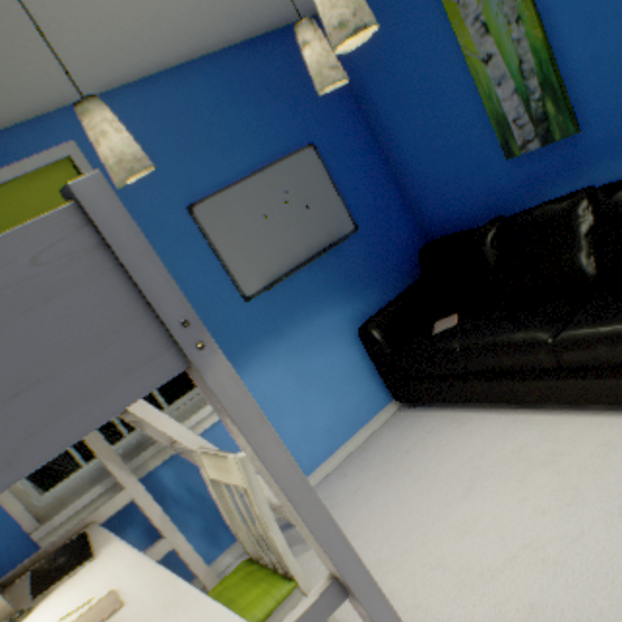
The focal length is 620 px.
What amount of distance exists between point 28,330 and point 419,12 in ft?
10.7

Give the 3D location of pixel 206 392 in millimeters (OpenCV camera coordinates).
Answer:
(-225, 193, 1458)

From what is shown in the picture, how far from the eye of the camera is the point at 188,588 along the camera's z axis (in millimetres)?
2020

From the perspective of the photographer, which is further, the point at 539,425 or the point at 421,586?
the point at 539,425

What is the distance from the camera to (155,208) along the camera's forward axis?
3740 mm

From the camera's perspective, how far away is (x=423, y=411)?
4.14 metres

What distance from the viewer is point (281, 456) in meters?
1.48

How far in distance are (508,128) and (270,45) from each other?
5.22 feet

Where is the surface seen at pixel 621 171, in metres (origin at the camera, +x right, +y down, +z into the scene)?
(1.69, -0.75, 3.26)

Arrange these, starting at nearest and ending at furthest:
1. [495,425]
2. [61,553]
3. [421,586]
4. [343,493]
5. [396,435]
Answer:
[421,586], [61,553], [495,425], [343,493], [396,435]

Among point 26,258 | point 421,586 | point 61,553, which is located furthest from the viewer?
point 61,553

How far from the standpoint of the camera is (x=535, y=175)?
12.1 ft

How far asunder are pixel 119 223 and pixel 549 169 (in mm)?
2925

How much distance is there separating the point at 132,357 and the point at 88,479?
2.35 m

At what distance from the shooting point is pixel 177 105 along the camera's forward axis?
12.7 ft

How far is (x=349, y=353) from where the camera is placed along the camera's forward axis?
4.25 metres

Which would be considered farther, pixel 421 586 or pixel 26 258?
pixel 421 586

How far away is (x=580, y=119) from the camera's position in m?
3.31

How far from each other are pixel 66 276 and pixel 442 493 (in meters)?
2.34

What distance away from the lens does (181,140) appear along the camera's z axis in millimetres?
3862

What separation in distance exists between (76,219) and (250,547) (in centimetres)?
177

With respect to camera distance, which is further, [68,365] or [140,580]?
[140,580]

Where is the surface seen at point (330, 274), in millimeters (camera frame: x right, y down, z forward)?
(159, -222, 4251)
